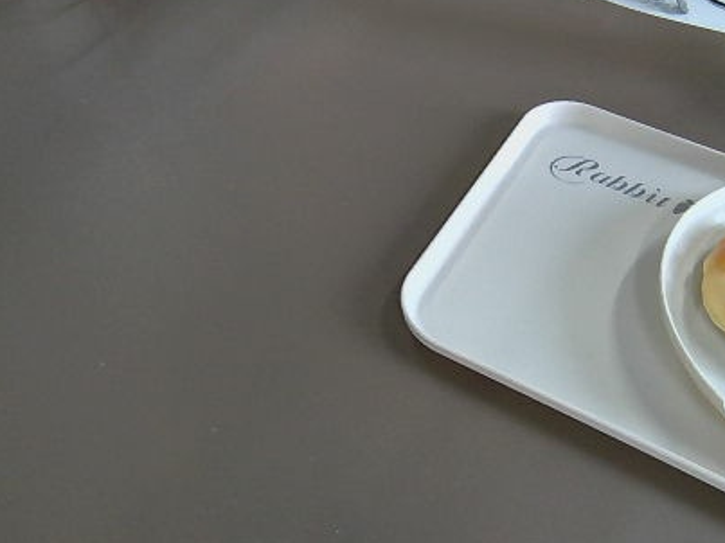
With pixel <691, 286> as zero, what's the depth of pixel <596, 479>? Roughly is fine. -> -6 cm.
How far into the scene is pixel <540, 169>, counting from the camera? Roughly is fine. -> 52 cm.
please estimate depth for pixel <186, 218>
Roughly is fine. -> 49 cm.
